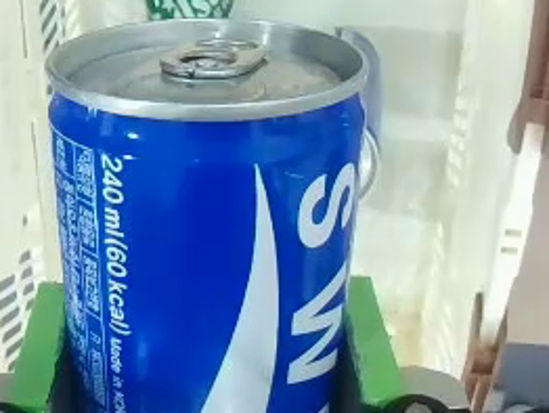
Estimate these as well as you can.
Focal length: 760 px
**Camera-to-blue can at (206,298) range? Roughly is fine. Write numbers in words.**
eleven centimetres

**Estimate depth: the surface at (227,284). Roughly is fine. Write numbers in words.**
eleven centimetres

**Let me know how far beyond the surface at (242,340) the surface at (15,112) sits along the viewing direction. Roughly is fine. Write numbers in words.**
twenty-six centimetres

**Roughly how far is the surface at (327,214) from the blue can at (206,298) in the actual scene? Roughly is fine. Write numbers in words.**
two centimetres

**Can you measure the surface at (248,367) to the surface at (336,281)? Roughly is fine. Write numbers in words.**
two centimetres

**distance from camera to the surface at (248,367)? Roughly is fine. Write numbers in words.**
twelve centimetres

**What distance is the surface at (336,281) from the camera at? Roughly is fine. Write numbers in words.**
twelve centimetres

